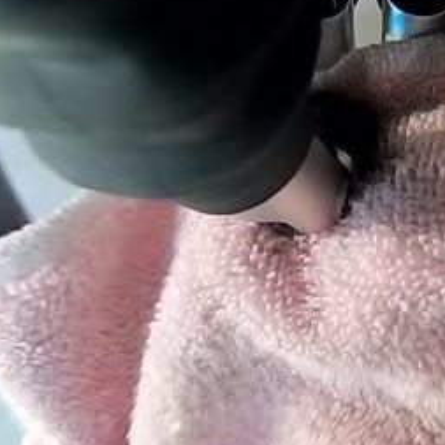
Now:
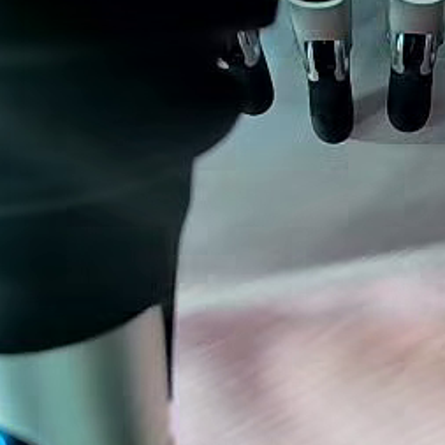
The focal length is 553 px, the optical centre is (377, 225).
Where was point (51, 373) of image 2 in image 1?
moved
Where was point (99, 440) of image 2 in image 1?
moved
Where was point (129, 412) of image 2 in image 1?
on the gripper
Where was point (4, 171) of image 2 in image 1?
on the gripper
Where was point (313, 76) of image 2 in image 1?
moved
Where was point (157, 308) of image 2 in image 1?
on the gripper
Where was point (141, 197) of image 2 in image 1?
on the gripper
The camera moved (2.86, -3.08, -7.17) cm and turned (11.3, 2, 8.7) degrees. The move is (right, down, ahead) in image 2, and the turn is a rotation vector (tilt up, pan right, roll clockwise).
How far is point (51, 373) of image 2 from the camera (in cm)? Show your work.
Same point in image 1: it moved, so can't triangulate
Depth ~ 6.5 cm
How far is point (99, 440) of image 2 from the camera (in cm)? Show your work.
Same point in image 1: it moved, so can't triangulate
Depth ~ 7.2 cm
